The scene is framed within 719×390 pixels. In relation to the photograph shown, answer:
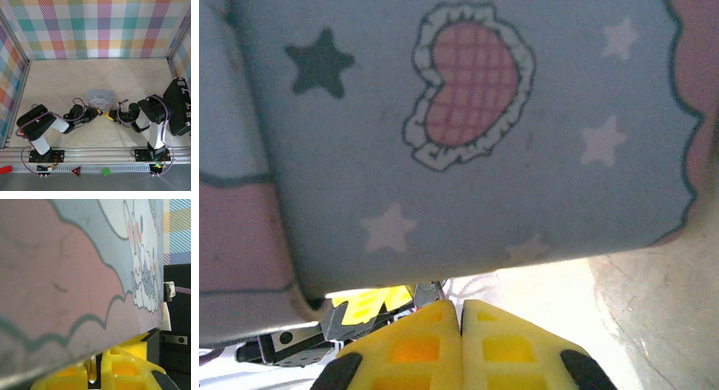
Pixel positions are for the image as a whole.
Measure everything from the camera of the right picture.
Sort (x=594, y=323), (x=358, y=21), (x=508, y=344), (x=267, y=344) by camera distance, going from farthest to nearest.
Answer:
1. (x=267, y=344)
2. (x=594, y=323)
3. (x=508, y=344)
4. (x=358, y=21)

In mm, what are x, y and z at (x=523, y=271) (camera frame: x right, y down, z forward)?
(30, 33, 140)

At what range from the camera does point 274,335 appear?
155 millimetres

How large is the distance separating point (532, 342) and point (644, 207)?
0.036m

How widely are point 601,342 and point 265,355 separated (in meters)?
0.151

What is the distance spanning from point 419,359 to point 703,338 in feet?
0.184

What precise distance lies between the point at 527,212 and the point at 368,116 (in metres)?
0.029

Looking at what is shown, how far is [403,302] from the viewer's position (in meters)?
0.177

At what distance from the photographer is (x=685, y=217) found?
0.189 feet

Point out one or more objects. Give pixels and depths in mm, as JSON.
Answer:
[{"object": "tin", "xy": [467, 163], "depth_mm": 50}]

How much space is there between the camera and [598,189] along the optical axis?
0.175ft

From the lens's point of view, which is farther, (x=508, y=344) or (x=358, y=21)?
(x=508, y=344)

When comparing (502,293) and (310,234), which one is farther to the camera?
(502,293)

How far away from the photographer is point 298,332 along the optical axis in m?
0.161

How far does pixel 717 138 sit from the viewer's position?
0.054m

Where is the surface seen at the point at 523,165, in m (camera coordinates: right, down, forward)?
(0.011, -0.005, 0.051)

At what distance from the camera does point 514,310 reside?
6.25 inches

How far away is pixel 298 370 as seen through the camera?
1.244 feet
